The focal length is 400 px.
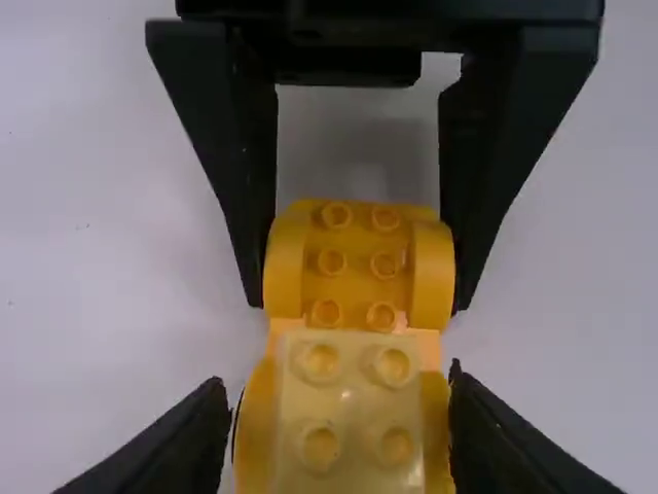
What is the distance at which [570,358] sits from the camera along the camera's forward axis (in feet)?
0.44

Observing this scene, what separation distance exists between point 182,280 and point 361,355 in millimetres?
87

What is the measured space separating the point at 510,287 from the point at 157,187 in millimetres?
144

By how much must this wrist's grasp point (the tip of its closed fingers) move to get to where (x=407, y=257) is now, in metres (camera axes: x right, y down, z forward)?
(0.021, -0.032, 0.027)

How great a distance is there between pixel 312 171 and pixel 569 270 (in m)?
0.11

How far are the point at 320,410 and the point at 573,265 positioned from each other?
0.12 m

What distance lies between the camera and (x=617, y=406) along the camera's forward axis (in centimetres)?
12.9

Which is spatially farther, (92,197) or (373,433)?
(92,197)

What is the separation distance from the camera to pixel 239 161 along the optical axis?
102 millimetres

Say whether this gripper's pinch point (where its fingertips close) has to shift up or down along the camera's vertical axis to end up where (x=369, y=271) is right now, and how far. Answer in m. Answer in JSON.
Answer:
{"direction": "up", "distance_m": 0.028}

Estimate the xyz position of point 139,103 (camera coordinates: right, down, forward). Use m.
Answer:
(-0.091, -0.068, 0.183)

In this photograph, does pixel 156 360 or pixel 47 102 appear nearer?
pixel 156 360

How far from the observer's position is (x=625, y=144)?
0.553ft

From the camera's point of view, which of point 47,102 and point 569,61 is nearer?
point 569,61

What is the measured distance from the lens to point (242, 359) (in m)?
0.14

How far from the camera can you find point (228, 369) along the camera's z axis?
13.7cm

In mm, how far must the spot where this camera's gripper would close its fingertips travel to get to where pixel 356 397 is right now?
9

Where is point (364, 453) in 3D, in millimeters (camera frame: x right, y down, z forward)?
(6, 42, 83)

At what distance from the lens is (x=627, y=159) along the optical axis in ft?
0.54

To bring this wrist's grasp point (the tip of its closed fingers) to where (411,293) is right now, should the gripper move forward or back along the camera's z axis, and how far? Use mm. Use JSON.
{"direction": "forward", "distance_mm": 22}

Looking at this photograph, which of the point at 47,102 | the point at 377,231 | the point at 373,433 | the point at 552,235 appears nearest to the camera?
the point at 373,433

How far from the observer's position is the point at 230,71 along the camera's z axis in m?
0.09

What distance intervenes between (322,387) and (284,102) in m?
0.14

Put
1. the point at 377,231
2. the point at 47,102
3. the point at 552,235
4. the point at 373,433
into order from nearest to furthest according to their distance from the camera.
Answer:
the point at 373,433
the point at 377,231
the point at 552,235
the point at 47,102

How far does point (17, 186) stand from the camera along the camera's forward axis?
16.7 centimetres

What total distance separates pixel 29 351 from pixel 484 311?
0.531 feet

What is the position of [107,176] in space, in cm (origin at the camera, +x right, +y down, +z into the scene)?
(-9.7, -3.1, 16.8)
